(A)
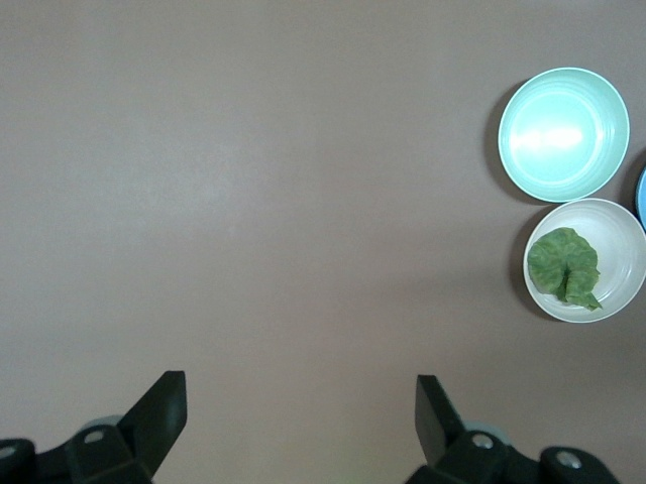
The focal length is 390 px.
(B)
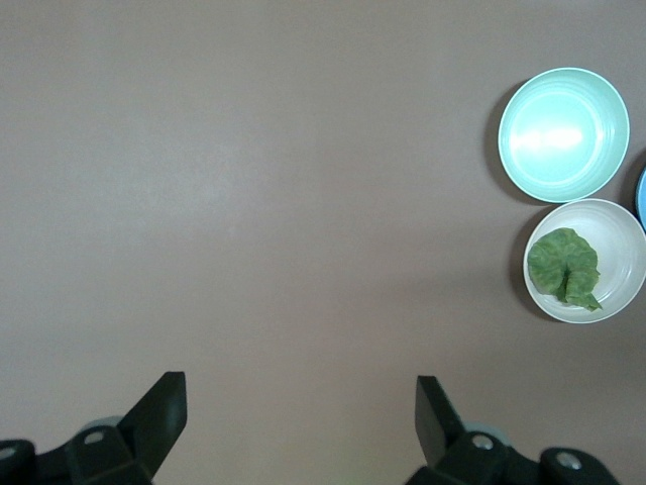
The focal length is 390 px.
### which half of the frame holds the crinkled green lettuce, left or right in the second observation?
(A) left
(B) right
(B)

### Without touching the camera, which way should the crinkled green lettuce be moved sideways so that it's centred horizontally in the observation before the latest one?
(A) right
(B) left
(B)

